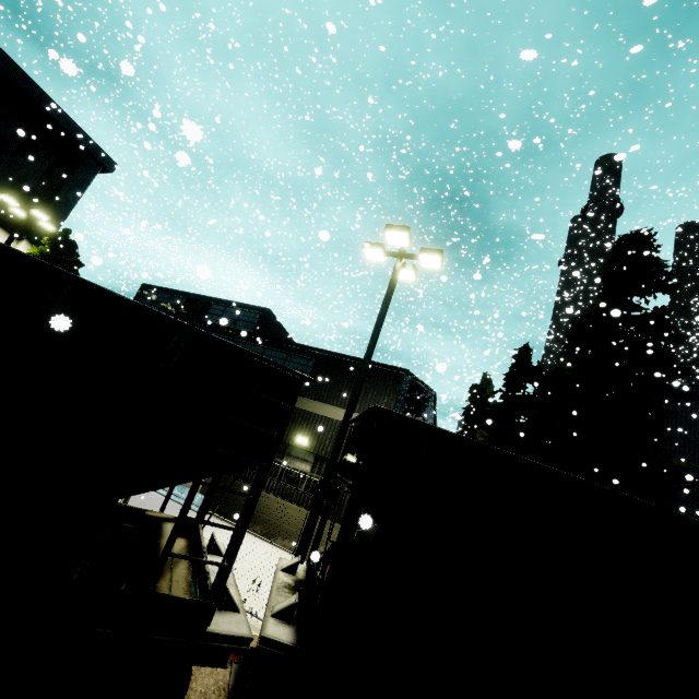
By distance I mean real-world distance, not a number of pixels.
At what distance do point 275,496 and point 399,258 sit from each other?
9.91m

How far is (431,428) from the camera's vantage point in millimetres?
4707

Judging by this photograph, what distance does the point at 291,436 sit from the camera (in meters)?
14.3

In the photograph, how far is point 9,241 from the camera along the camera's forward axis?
17.1 metres

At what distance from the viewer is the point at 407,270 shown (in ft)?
36.7

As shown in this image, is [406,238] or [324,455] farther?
[324,455]

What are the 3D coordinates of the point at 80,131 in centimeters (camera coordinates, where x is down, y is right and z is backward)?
(-1223, -1512, -1962)

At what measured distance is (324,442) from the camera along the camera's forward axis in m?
13.8

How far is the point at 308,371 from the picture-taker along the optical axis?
50.4 ft

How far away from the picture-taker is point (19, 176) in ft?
60.4

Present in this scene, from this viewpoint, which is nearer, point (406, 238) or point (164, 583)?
point (164, 583)

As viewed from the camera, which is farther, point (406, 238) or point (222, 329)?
point (222, 329)

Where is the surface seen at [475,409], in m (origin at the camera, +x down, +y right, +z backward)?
(4.69, 9.94, -27.55)

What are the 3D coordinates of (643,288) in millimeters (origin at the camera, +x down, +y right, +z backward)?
(-2946, 14304, -16984)

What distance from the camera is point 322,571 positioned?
17.4ft

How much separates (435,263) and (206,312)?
1670cm

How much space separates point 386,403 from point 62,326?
37.9ft

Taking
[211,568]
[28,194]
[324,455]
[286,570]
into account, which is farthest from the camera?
[28,194]

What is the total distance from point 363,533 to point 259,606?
5.93 meters

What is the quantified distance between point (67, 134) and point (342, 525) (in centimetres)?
2594

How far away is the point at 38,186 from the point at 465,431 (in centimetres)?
3030

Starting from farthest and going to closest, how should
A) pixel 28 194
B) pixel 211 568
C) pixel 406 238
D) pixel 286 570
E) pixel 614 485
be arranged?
1. pixel 28 194
2. pixel 614 485
3. pixel 406 238
4. pixel 286 570
5. pixel 211 568

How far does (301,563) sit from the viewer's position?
8117mm
